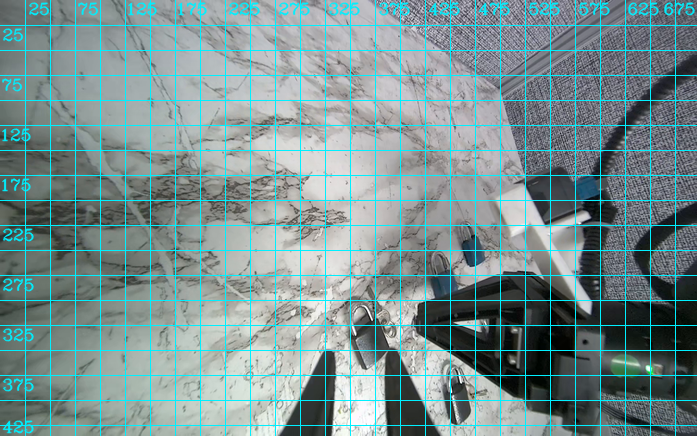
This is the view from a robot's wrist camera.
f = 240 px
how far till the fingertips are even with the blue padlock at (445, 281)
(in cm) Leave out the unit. 17.7
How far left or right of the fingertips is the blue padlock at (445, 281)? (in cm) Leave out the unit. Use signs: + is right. +11.0
